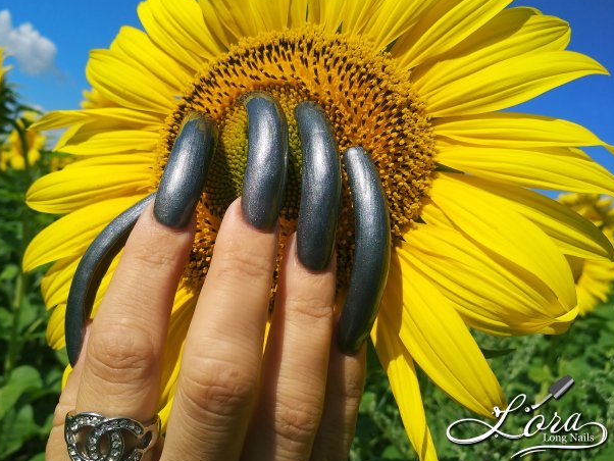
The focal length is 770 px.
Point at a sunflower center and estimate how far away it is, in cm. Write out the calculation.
Location: (348, 108)
Endpoints: (166, 129), (429, 124)
Apparent span = sqrt((429 - 166)**2 + (129 - 124)**2) = 263 px
True span ~ 7.4 cm
Distance from the camera = focal length * true span / apparent span = 770 * 7.4 / 263 = 21.7 cm
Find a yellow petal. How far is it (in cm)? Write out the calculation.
Location: (514, 131)
Endpoints: (432, 124), (606, 145)
Apparent span = sqrt((606 - 432)**2 + (145 - 124)**2) = 175 px
True span ~ 4.6 cm
Distance from the camera = focal length * true span / apparent span = 770 * 4.6 / 175 = 20.2 cm
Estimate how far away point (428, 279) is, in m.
0.203
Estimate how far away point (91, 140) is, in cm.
26.3
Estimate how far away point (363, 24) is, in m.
0.218
